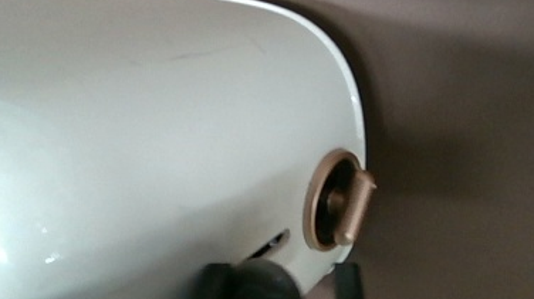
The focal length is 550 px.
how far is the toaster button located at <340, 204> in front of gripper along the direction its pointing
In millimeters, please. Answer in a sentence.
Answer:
Counting only the direction the gripper points, the toaster button located at <340, 204> is ahead of the jaw tips by 49 millimeters.
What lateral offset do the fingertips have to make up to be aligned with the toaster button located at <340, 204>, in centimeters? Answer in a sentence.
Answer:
The side-to-side move that centers the gripper on the toaster button located at <340, 204> is 1.7 centimeters to the right.
